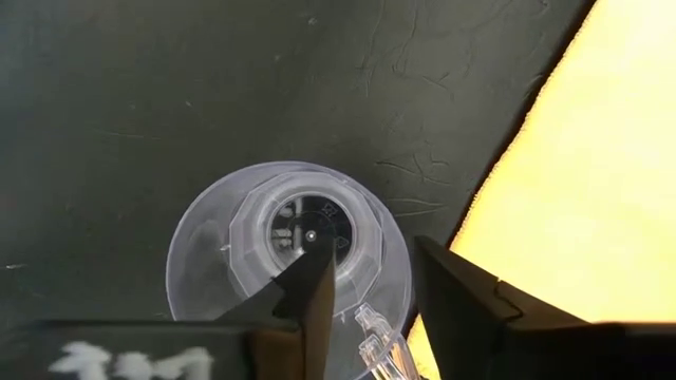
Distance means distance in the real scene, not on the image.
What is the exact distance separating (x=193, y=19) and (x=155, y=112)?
0.053 m

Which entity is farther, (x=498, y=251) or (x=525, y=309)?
(x=498, y=251)

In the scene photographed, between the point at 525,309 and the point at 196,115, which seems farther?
the point at 196,115

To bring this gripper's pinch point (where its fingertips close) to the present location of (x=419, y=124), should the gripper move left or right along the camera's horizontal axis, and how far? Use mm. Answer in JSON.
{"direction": "right", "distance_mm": 31}

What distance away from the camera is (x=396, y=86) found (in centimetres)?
17.8

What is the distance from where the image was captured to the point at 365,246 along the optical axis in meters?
0.180

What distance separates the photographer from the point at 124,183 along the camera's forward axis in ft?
0.605

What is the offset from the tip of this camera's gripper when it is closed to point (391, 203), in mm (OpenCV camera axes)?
(17, -13, 72)

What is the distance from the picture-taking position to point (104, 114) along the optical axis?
0.599 feet

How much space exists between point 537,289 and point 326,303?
14.4 cm

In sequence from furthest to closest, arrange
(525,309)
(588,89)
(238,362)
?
(588,89) → (525,309) → (238,362)

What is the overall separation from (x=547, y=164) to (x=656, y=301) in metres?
0.092

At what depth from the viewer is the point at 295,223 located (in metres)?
0.180

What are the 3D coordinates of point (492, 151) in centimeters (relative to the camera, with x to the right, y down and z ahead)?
(8.0, -2.1, 17.8)

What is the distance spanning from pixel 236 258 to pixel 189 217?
33 mm

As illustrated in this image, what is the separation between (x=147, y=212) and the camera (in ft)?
0.607

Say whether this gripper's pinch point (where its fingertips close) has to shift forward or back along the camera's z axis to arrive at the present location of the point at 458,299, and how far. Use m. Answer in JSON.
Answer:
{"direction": "back", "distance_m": 0.038}

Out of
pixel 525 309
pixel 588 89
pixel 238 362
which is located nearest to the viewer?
pixel 238 362

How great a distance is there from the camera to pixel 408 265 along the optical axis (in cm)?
18.1

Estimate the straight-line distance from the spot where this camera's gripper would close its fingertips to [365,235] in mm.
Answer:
71

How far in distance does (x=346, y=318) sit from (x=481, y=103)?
0.437ft

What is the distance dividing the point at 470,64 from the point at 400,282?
119mm

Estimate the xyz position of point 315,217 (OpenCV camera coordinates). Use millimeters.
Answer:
(-13, 13, 179)

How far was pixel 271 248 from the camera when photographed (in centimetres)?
18.3

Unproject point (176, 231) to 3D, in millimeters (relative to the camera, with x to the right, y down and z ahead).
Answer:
(-87, 21, 184)

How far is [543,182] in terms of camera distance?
0.573 ft

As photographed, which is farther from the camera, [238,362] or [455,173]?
[455,173]
